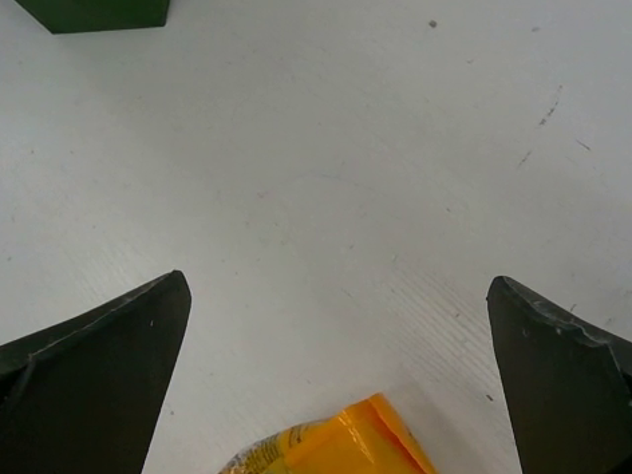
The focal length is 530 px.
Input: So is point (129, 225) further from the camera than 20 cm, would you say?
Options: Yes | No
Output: Yes
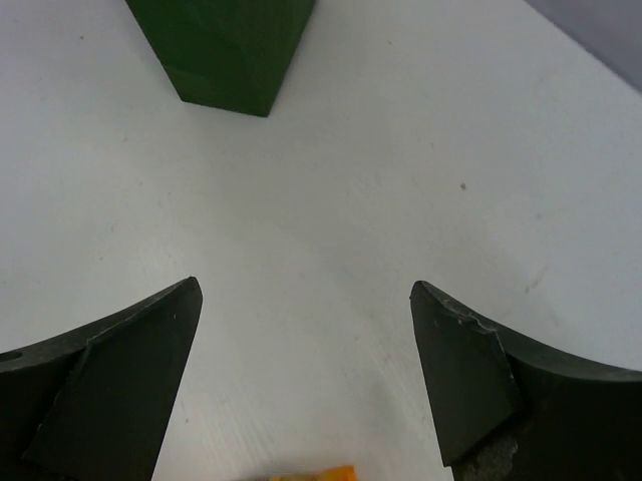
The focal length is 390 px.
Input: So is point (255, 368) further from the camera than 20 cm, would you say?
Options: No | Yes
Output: Yes
